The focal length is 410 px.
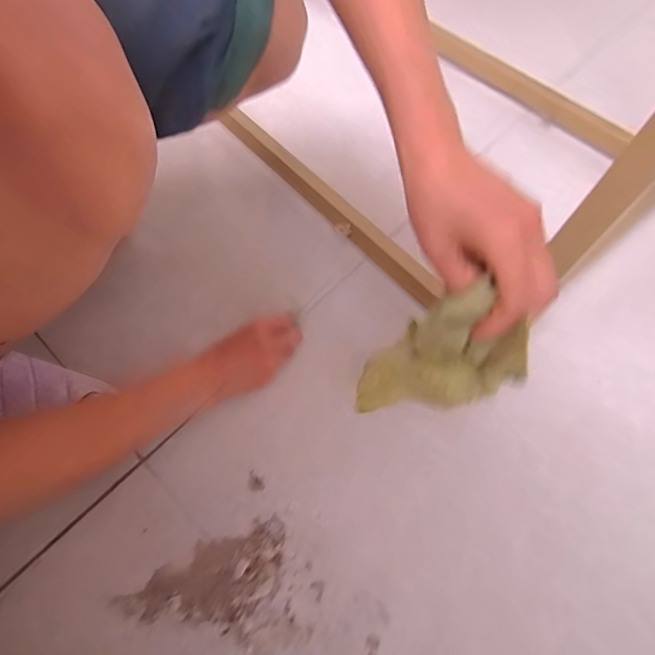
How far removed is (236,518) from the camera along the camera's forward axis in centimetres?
39.6

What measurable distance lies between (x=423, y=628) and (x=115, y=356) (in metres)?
0.432

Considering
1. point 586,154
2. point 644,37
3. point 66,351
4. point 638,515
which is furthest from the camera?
point 644,37

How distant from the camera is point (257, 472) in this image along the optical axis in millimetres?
413

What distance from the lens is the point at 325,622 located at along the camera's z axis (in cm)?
35.5

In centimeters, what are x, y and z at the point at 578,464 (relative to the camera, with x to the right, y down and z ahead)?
(26.0, 14.2, 42.4)

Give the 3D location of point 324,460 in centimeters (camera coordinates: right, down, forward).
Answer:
(-0.3, 13.8, 42.5)

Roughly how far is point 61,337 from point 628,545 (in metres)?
0.643

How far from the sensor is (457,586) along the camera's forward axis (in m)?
0.371

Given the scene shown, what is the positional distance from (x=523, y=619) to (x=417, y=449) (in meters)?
0.165

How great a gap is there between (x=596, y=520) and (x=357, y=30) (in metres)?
0.470

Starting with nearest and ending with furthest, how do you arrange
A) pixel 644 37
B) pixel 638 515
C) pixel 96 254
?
1. pixel 96 254
2. pixel 638 515
3. pixel 644 37

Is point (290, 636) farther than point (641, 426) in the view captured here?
No

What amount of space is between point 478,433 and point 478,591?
0.476 feet

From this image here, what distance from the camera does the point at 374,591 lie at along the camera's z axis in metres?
0.368

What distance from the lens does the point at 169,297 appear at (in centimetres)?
53.7

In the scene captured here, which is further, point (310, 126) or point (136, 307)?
point (310, 126)

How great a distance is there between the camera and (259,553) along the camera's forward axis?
1.215ft

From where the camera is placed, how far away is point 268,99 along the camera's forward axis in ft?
2.309

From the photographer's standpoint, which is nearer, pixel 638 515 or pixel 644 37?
pixel 638 515

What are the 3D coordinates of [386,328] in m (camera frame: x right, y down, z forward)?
(0.070, 0.001, 0.485)

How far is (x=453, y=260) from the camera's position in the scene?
0.248 metres

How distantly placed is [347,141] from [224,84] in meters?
0.361
